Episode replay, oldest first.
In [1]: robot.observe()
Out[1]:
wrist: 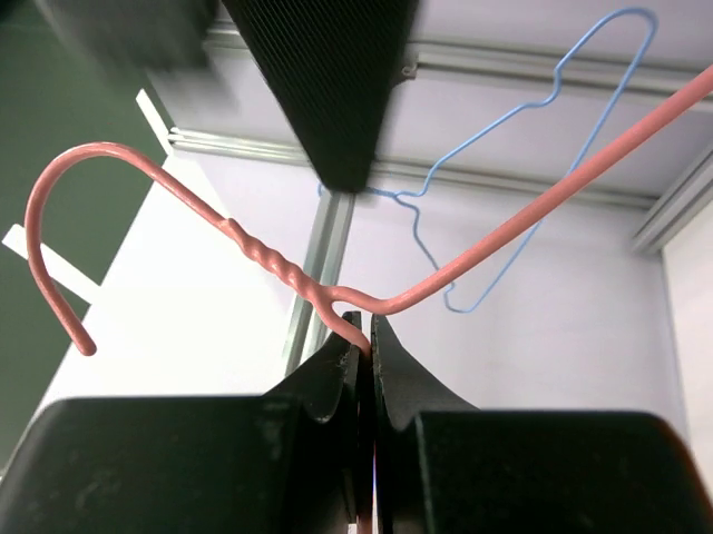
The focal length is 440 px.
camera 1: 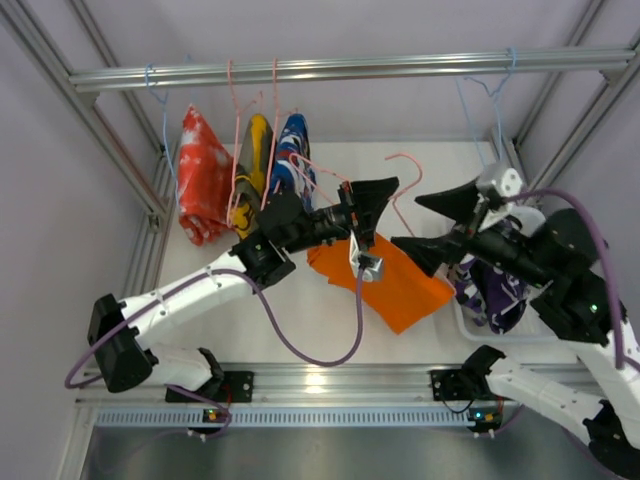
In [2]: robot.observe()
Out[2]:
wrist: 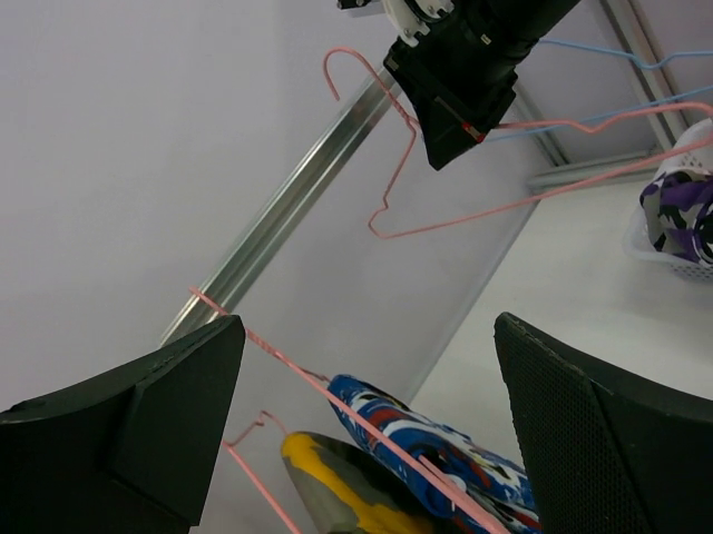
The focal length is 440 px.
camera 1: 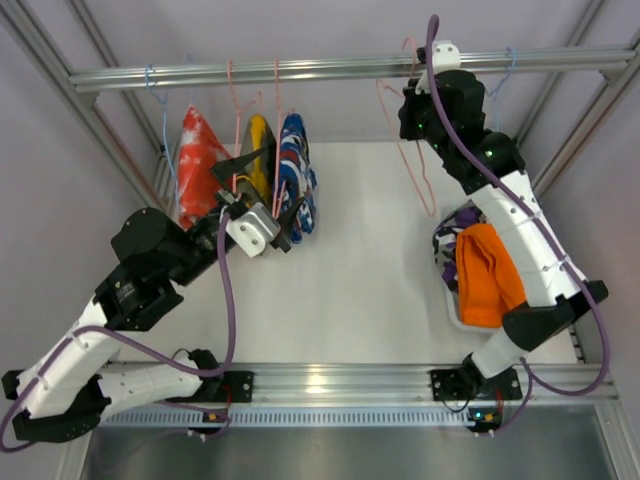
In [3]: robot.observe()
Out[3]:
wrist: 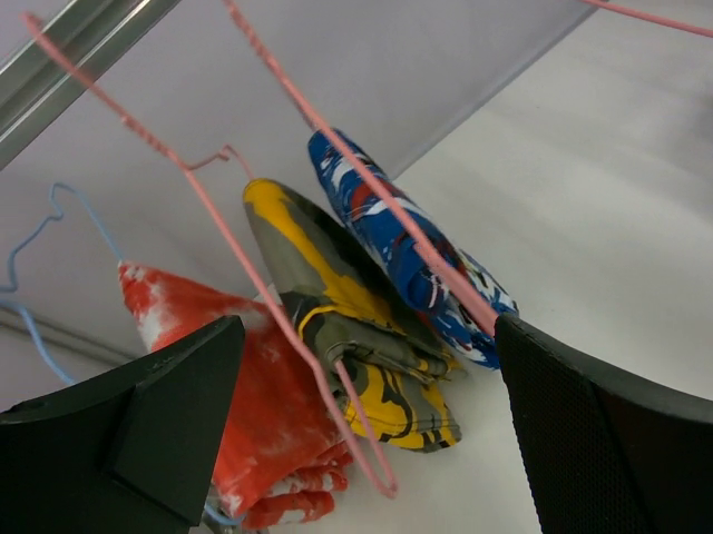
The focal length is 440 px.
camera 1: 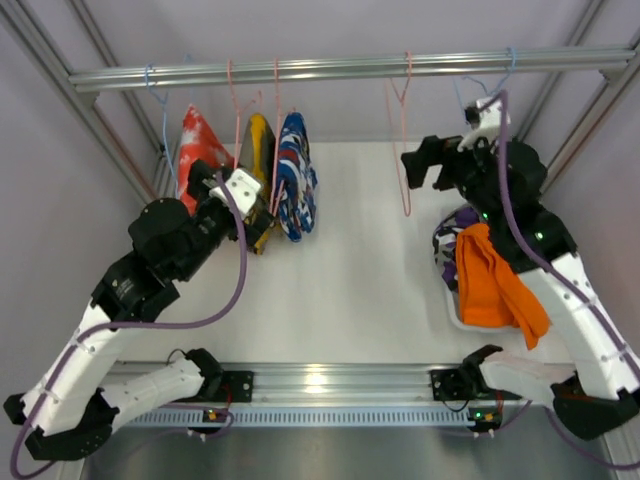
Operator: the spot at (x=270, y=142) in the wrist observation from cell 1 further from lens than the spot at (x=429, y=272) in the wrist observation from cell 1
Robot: Yes
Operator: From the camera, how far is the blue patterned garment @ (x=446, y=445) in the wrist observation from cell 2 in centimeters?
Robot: Roughly 37.9 cm from the viewpoint.
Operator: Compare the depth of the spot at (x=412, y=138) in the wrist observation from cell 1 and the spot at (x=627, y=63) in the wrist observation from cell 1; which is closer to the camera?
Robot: The spot at (x=627, y=63) in the wrist observation from cell 1, I think.
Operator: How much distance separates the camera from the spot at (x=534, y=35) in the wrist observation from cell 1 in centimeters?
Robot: It's 56.0 cm away.
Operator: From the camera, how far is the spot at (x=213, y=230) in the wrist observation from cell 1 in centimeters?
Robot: Its depth is about 80.4 cm.
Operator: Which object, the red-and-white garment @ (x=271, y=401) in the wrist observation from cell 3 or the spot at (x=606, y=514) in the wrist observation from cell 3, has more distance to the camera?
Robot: The red-and-white garment @ (x=271, y=401) in the wrist observation from cell 3 is further.
